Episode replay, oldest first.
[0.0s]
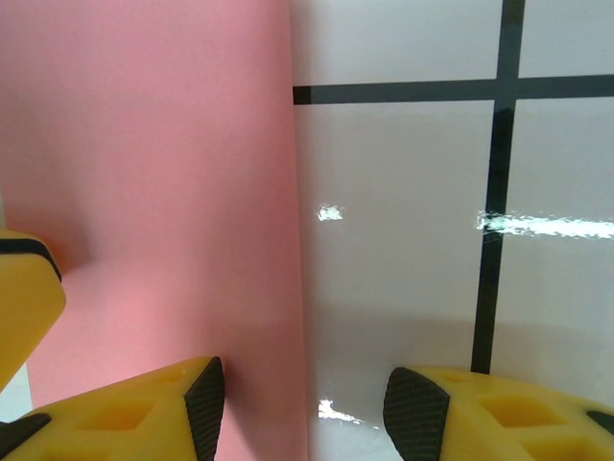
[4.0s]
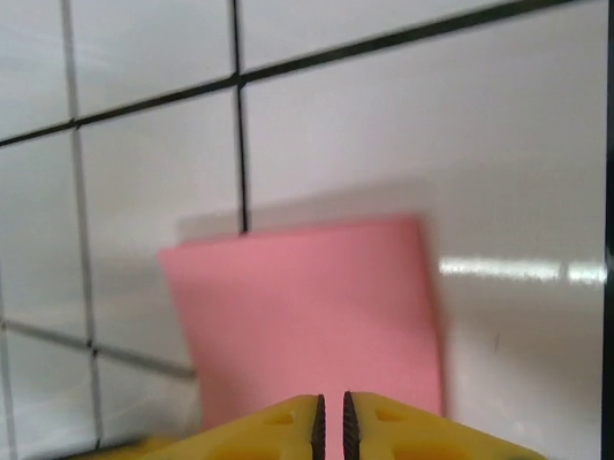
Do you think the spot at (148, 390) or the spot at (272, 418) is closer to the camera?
spot at (272, 418)
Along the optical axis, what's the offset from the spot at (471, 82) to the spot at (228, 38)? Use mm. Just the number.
43
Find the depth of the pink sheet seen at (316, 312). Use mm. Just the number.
130
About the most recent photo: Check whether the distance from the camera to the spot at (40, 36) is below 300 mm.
Yes.
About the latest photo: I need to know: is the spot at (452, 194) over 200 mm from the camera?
No.
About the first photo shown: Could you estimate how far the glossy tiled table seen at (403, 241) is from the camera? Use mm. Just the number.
78
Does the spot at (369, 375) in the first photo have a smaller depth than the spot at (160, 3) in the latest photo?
Yes.
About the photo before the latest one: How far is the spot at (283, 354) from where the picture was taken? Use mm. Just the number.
89
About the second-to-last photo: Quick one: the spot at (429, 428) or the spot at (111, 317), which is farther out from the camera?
spot at (111, 317)
